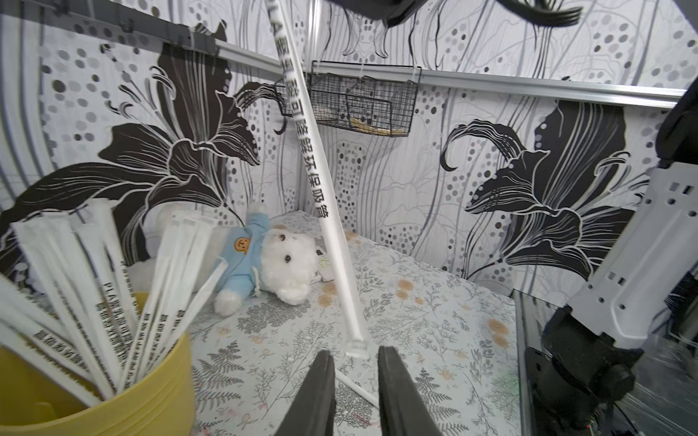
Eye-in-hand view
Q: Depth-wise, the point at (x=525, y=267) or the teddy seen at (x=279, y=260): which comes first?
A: The teddy seen at (x=279, y=260).
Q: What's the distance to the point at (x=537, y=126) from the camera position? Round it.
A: 55 cm.
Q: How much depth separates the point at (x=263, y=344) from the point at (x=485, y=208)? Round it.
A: 26 cm.
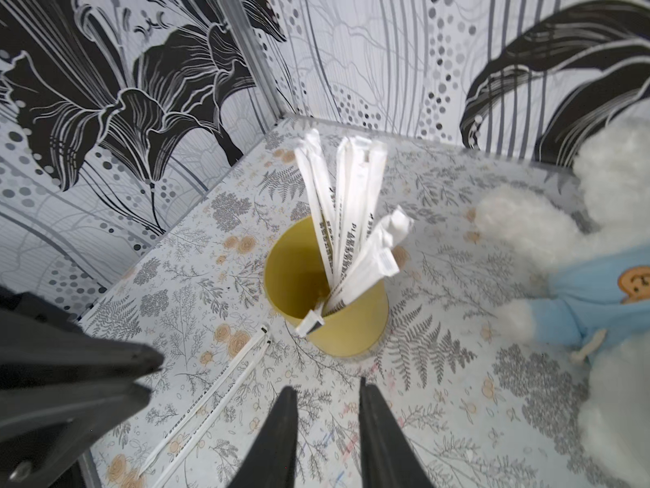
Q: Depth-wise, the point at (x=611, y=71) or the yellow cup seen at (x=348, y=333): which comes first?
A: The yellow cup seen at (x=348, y=333).
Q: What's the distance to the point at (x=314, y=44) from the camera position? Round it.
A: 58 cm.
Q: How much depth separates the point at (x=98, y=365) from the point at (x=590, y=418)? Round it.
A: 12 cm.
